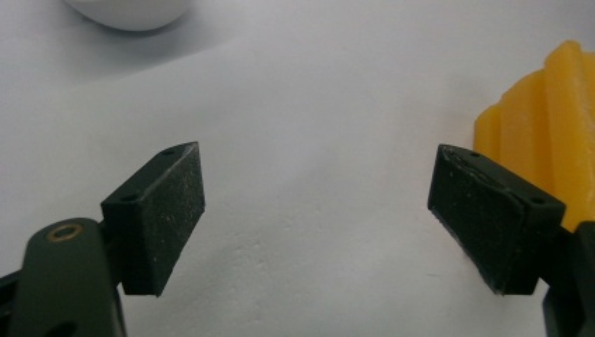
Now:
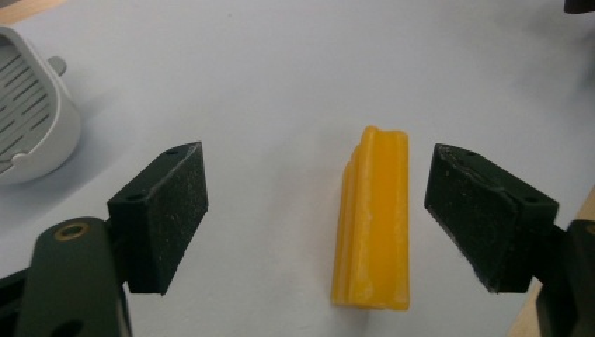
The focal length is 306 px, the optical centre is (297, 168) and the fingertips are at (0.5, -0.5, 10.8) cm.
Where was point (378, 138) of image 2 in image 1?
[581, 57]
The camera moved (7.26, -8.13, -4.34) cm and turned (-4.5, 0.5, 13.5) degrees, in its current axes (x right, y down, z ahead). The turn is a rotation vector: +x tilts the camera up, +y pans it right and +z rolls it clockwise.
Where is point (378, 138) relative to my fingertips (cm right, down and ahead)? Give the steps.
Match in image 1: (581, 57)
Lens distortion: small
Without the rotation = (581, 57) rotated by (4.5, -0.5, -13.5) degrees = (550, -36)
Disparity in y = -36 - 138 = -174 px
Pixels from centre = -36 - 168 = -204 px
Depth = (focal length * move down - pixels from centre * move ahead) / disparity = (306 * (-8.13) - (-204) * (-4.34)) / (-174) = (-2487.78 - 885.36) / (-174) = -3373.14 / (-174) = 19.4 cm
Right of the camera = (x - centre x) * depth / focal length = (378 - 297) * 19.4 / 306 = 5.1 cm
Down from the camera = (y - centre y) * depth / focal length = (138 - 168) * 19.4 / 306 = -1.9 cm
Offset = (right, down, depth) - fingertips = (5.1, -1.9, 19.4) - (0.5, -0.5, 10.8) = (4.6, -1.4, 8.6) cm
Between the fingers? no
